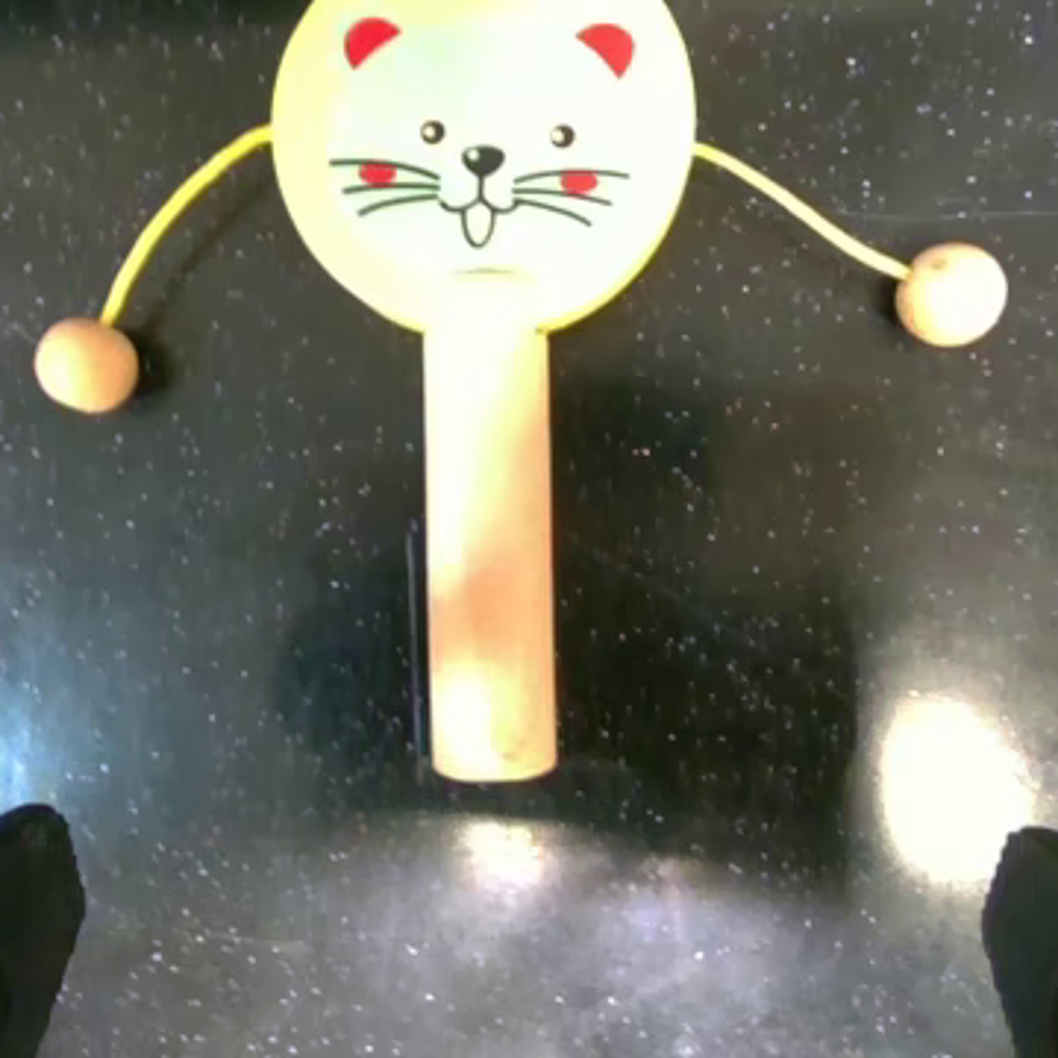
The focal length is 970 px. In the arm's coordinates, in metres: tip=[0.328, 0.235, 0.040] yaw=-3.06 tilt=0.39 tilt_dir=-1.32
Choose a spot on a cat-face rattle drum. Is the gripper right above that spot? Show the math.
Cat-face rattle drum: at (489, 442)
Going straight down, the gripper lands at: (553, 739)
Offset right in the image ≈ -0.007 m
Offset up in the image ≈ 0.041 m
Image right, in the arm's axes = (cos(yaw), sin(yaw)) = (cos(-3.06), sin(-3.06)) = (-0.997, -0.082)
Image up, in the arm's axes = (-sin(yaw), cos(yaw)) = (0.082, -0.997)
Move = offset right × image right + offset up × image up = -0.007 × (-0.997, -0.082) + 0.041 × (0.082, -0.997) = (0.010, -0.040) m
New position = tip + move = (0.328, 0.235) + (0.010, -0.040) = (0.338, 0.195) m
Length of the move = √(0.010² + (-0.040)²) = 0.041 m
Lined up (within 0.02 m)? 0.041 ≥ 0.02, so no
